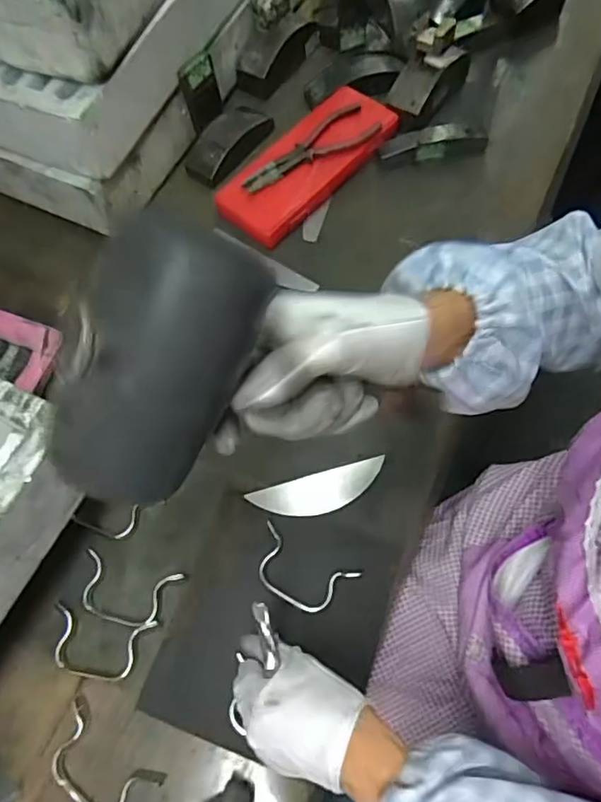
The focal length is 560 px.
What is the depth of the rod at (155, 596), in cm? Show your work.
Edge pixels: (86, 549), (187, 577)
True span parallel to the image plane ≈ 9.5 cm
Apparent span = √((187 − 86)² + (577 − 549)²) = 105 px
Depth = focal length × true span ÷ apparent span = 560 × 9.5 ÷ 105 = 50.7 cm
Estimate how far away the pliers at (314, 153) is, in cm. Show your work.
Edge pixels: (249, 193), (379, 122)
True span parallel to the image plane ≈ 18.4 cm
Apparent span = √((379 − 249)² + (193 − 122)²) = 148 px
Depth = focal length × true span ÷ apparent span = 560 × 18.4 ÷ 148 = 69.6 cm
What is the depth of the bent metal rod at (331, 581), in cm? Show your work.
Edge pixels: (266, 522), (362, 575)
True span parallel to the image plane ≈ 10.0 cm
Apparent span = √((362 − 266)² + (575 − 522)²) = 110 px
Depth = focal length × true span ÷ apparent span = 560 × 10.0 ÷ 110 = 50.9 cm
